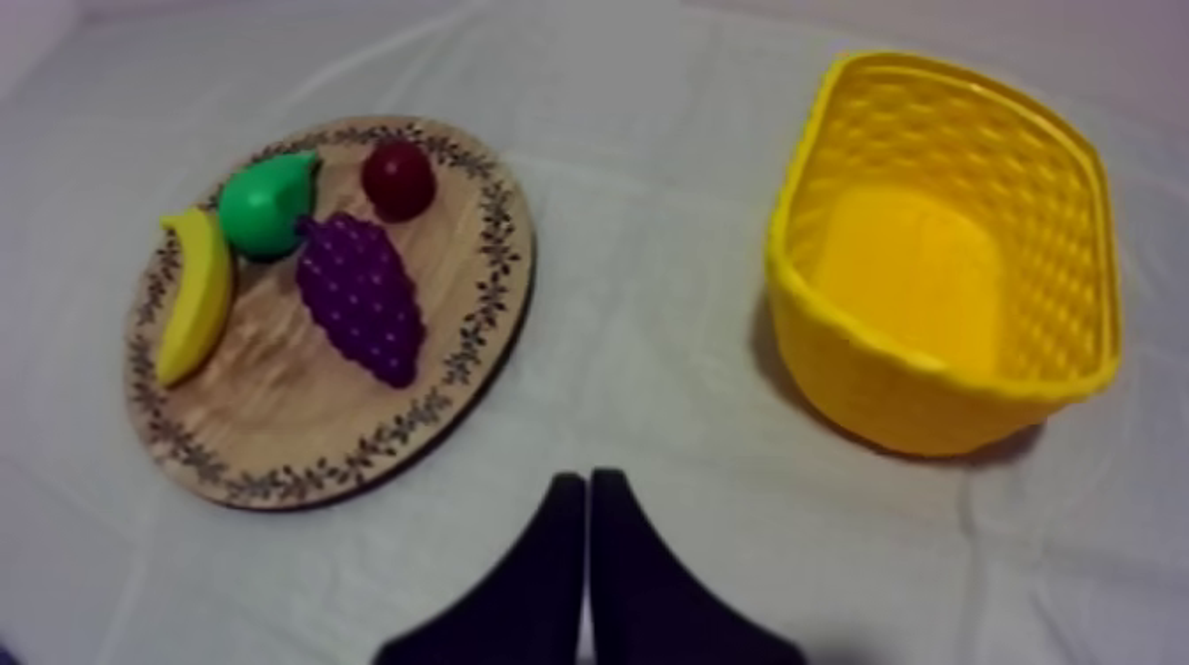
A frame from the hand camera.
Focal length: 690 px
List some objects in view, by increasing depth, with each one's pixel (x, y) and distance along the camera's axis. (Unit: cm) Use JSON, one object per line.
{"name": "purple toy grapes", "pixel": [351, 280], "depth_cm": 37.0}
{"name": "round wooden plate", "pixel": [276, 418], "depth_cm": 37.6}
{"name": "yellow toy banana", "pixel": [199, 315], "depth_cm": 38.8}
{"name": "green toy pear", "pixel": [260, 206], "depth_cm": 41.2}
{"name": "yellow plastic basket", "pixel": [940, 248], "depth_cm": 42.2}
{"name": "red toy fruit", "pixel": [398, 179], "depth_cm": 42.4}
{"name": "white tablecloth", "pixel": [650, 144], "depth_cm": 48.0}

